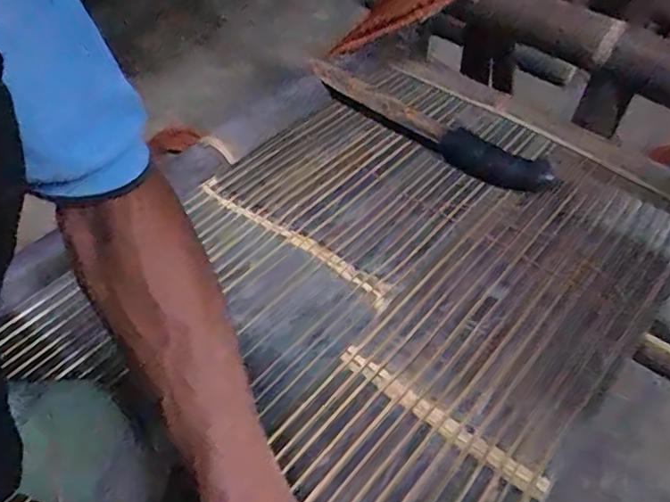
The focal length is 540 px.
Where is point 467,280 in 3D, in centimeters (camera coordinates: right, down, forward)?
(13.4, 3.0, 55.6)

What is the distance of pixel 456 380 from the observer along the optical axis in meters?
0.478

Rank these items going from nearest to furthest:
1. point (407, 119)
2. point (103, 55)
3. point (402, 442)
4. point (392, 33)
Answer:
point (103, 55), point (402, 442), point (407, 119), point (392, 33)

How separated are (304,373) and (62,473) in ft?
0.665

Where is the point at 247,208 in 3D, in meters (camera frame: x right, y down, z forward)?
(-0.097, -0.048, 0.606)

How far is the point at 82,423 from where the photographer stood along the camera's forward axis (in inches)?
16.83

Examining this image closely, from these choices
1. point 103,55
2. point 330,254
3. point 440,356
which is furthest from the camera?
point 330,254

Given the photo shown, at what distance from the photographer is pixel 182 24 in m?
1.377

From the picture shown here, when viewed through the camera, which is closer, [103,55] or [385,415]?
[103,55]

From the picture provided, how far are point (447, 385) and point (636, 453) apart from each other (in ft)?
1.408

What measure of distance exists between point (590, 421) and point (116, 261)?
27.45 inches

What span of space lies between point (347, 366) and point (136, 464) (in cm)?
18.9

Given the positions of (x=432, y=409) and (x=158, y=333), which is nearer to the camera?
(x=158, y=333)

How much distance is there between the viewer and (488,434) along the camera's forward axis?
0.440 meters

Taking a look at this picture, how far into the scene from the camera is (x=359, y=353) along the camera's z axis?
1.612 ft

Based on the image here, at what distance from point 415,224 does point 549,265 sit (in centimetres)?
14.8

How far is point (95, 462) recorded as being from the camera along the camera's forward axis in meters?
0.418

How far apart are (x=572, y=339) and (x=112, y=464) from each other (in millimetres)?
420

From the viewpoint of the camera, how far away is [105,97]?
0.946 feet

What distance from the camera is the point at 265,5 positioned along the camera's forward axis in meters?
1.355

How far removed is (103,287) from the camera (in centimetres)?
31.6

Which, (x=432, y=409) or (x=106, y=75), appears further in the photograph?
(x=432, y=409)

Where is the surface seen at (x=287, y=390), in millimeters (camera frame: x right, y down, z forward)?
(-41, 122, 475)
